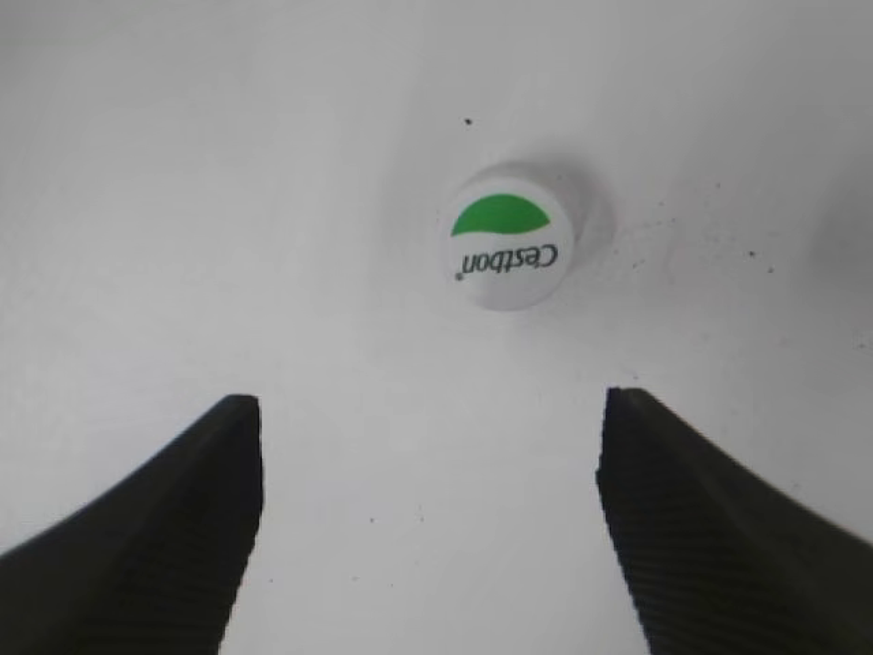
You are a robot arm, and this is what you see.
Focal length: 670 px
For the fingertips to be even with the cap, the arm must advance 3.9 cm.
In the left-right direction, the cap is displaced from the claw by 1.7 cm right.
